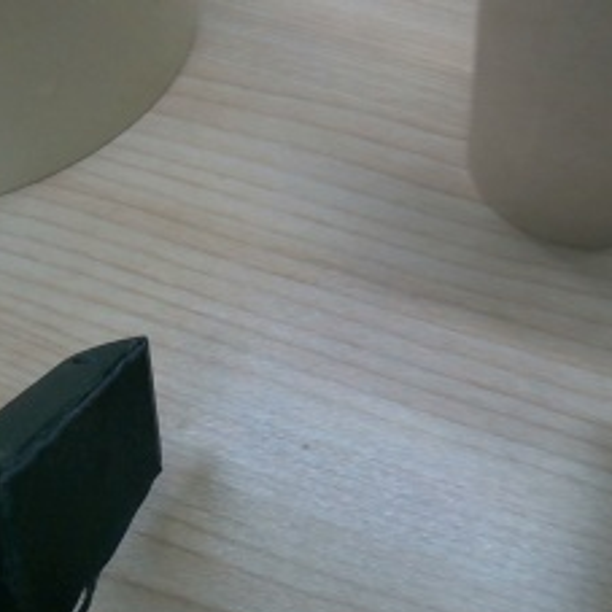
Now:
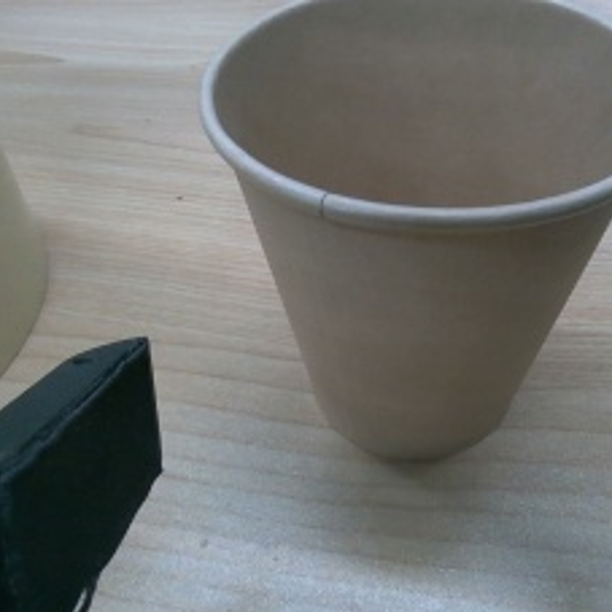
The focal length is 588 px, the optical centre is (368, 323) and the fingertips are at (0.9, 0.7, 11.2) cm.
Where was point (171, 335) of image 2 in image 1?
[322, 95]
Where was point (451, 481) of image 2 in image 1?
[607, 271]
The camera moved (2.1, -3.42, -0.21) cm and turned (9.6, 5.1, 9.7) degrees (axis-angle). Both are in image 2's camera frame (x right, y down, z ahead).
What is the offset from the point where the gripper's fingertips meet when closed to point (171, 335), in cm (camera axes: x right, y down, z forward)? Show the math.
Same point in image 1: (322, 95)
Lens distortion: small
Corrected for the turn = (322, 95) rotated by (-9.6, -5.1, -9.7) degrees = (244, 215)
Shift in y = 215 - 335 = -120 px
Pixels from centre = 215 - 323 = -108 px
Depth = (focal length * move down - pixels from centre * move ahead) / shift = (588 * (-3.42) - (-108) * (-0.21)) / (-120) = (-2010.96 - 22.68) / (-120) = -2033.64 / (-120) = 16.9 cm
Right of the camera = (x - centre x) * depth / focal length = (171 - 368) * 16.9 / 588 = -5.7 cm
Down from the camera = (y - centre y) * depth / focal length = (335 - 323) * 16.9 / 588 = 0.3 cm
Offset = (right, down, depth) - fingertips = (-5.7, 0.3, 16.9) - (0.9, 0.7, 11.2) = (-6.6, -0.4, 5.7) cm
Would the fingertips close on that exact spot? no
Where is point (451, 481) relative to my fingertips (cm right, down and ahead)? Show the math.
Same point in image 1: (607, 271)
Lens distortion: small
Corrected for the turn = (607, 271) rotated by (-9.6, -5.1, -9.7) degrees = (543, 336)
Shift in y = 336 - 481 = -145 px
Pixels from centre = 336 - 323 = 13 px
Depth = (focal length * move down - pixels from centre * move ahead) / shift = (588 * (-3.42) - 13 * (-0.21)) / (-145) = (-2010.96 - (-2.73)) / (-145) = -2008.23 / (-145) = 13.8 cm
Right of the camera = (x - centre x) * depth / focal length = (451 - 368) * 13.8 / 588 = 1.9 cm
Down from the camera = (y - centre y) * depth / focal length = (481 - 323) * 13.8 / 588 = 3.7 cm
Offset = (right, down, depth) - fingertips = (1.9, 3.7, 13.8) - (0.9, 0.7, 11.2) = (1.0, 3.0, 2.6) cm
Would the fingertips close on that exact spot? no
